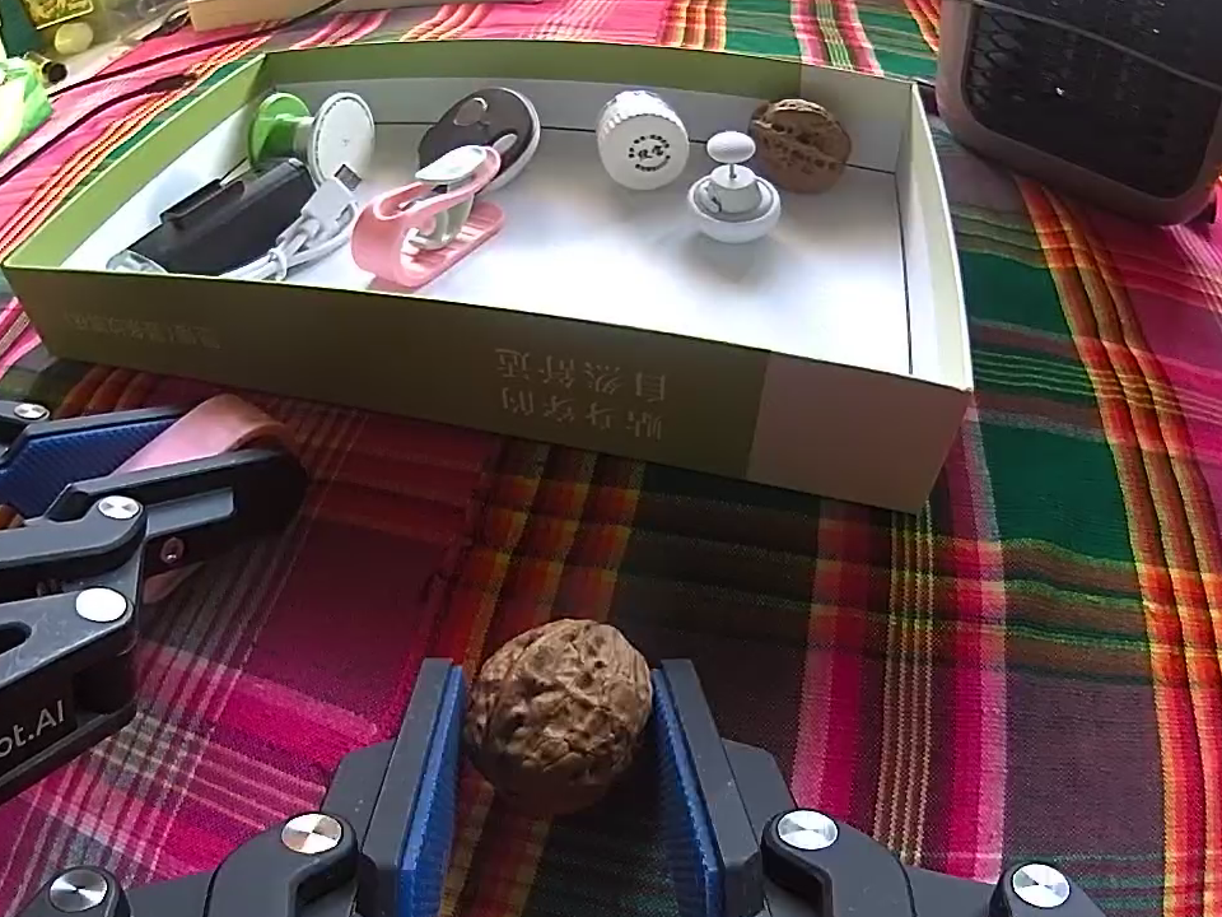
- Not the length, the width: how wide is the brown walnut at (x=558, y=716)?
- 3.0 cm
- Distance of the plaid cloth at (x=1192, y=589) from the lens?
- 12.8 cm
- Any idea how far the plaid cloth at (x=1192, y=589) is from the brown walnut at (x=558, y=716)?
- 14.1 cm
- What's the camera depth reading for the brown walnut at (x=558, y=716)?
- 10.6 cm
